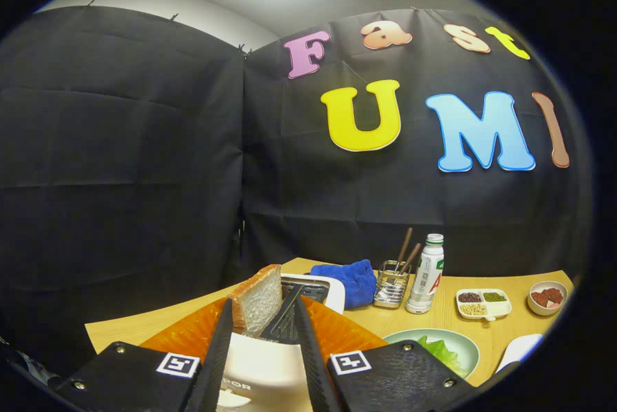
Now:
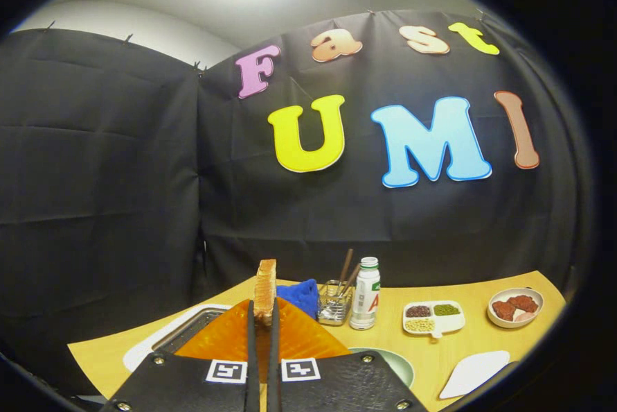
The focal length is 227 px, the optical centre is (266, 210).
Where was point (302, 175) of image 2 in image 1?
[356, 154]
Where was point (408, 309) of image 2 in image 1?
[460, 295]
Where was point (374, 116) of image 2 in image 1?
[428, 103]
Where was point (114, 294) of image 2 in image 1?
[144, 270]
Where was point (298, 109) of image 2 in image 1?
[352, 91]
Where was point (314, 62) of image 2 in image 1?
[365, 49]
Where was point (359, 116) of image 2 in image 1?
[412, 102]
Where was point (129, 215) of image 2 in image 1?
[169, 187]
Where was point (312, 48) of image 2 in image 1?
[362, 36]
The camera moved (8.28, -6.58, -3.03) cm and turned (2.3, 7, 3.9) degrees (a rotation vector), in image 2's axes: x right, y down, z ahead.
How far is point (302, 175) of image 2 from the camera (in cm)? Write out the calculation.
Same point in image 1: (356, 154)
Lens distortion: too large to triangulate
Depth by eye ≈ 80.9 cm
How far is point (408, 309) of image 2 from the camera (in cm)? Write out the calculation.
Same point in image 1: (460, 295)
Lens distortion: too large to triangulate
Depth by eye ≈ 44.7 cm
